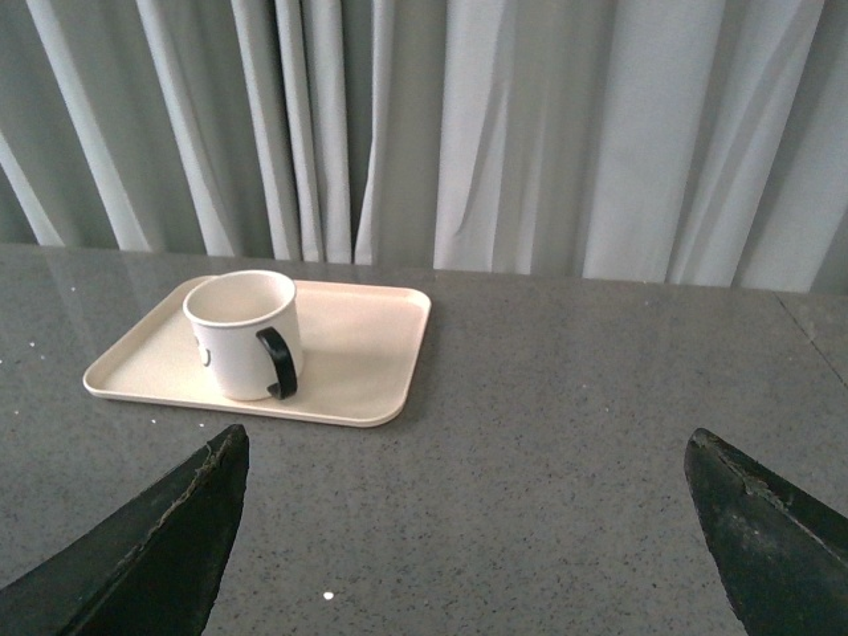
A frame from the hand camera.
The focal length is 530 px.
Prompt: What lateral offset do the fingertips have to make up to be aligned with the mug? Reply in plain English.
Response: The TCP must translate sideways to align with the mug, by 6.2 inches left.

Prompt: gripper pushed 7.7 inches where it points... still short of the mug? True or false?
Response: true

